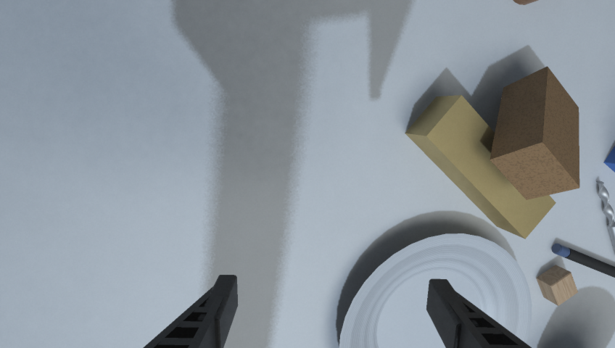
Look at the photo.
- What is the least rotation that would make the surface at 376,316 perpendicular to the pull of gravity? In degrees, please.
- about 24 degrees
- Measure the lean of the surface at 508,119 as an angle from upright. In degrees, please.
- about 0 degrees
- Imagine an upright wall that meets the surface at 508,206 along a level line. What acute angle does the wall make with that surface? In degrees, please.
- about 90 degrees
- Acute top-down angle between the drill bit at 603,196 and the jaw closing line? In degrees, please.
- about 62 degrees
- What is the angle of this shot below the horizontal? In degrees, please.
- about 74 degrees
